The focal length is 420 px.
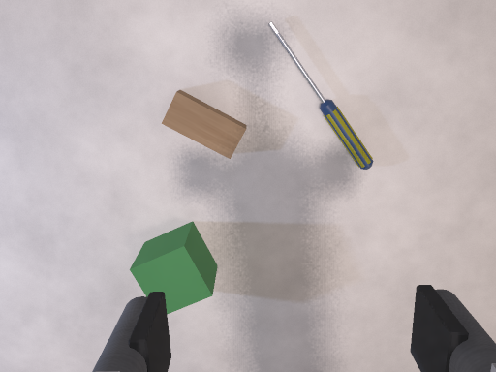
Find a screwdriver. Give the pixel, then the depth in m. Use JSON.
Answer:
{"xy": [332, 114], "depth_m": 0.352}

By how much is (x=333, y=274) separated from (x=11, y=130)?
33.0cm

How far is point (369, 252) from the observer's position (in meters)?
0.407

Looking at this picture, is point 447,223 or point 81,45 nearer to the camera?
point 81,45

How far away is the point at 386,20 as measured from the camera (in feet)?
1.117

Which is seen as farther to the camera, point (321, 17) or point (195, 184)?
point (195, 184)

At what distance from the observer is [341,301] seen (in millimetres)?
425

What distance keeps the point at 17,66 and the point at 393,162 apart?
33.9cm

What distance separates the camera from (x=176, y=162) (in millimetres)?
381

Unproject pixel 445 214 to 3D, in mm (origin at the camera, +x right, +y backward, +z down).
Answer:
(186, -393, 27)

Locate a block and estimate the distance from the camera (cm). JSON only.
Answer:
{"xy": [203, 124], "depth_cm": 35.1}

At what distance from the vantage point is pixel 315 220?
0.397 metres

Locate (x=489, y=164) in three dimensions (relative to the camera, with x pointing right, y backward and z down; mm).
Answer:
(218, -377, -20)

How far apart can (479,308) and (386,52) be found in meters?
0.276

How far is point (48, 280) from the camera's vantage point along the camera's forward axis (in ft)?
1.384

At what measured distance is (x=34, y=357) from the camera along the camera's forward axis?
0.452 m

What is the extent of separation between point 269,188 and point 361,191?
0.280ft

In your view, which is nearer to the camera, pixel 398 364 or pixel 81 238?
pixel 81 238

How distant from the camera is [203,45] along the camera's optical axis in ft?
1.143
